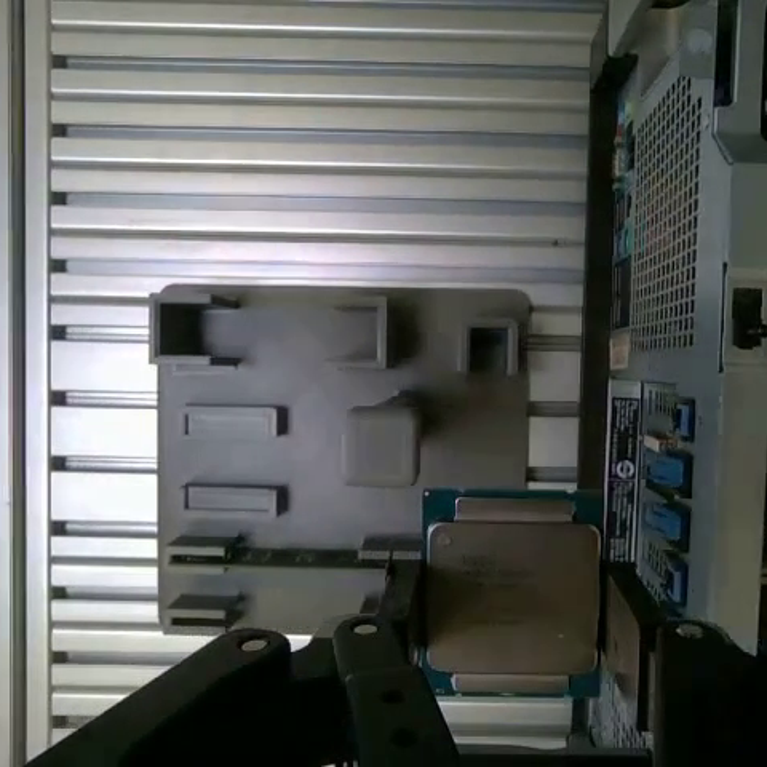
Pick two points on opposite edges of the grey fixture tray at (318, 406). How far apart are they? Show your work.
Physical size ≈ 21.6 cm
Opposite edges: (160, 459), (526, 459)
Size in the image = 526 - 160 = 366 px
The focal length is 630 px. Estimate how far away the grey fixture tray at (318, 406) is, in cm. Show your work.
Depth = focal length * physical size / size in the image = 630 * 21.6 / 366 = 37.2 cm
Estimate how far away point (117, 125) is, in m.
0.371
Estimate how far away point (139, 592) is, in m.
0.383
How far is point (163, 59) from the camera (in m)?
0.369
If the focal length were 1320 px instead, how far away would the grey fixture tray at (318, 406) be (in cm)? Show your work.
Depth = focal length * physical size / size in the image = 1320 * 21.6 / 366 = 77.9 cm
